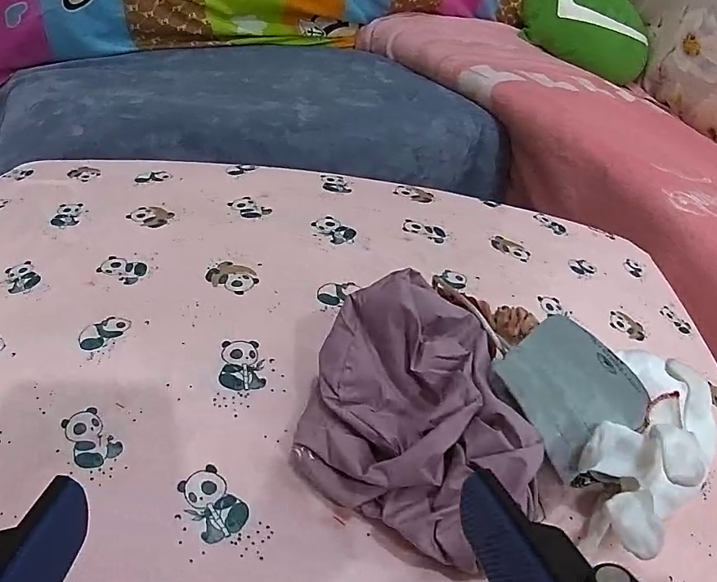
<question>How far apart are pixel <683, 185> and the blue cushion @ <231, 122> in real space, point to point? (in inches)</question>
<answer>The distance is about 22.3 inches.</answer>
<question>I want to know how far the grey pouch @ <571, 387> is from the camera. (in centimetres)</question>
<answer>It's about 21.8 centimetres away.</answer>
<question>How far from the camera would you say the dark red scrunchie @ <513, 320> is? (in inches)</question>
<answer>About 12.3 inches from the camera.</answer>
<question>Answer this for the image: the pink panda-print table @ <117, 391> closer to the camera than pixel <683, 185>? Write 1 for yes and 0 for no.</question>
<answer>1</answer>
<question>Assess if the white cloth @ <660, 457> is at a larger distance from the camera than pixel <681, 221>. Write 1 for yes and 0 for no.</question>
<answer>0</answer>
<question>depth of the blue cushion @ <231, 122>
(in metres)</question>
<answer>Around 0.537 metres.</answer>
